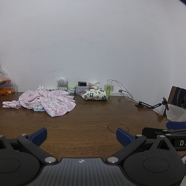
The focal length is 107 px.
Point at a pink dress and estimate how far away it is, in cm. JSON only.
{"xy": [44, 102], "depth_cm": 47.5}
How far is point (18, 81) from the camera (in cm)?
81.5
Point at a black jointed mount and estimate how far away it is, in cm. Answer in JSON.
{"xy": [152, 107], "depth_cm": 58.6}
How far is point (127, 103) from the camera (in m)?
0.66
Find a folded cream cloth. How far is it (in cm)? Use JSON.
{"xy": [94, 95], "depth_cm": 65.7}
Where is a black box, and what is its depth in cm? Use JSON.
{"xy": [82, 83], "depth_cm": 82.7}
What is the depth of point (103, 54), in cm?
82.2
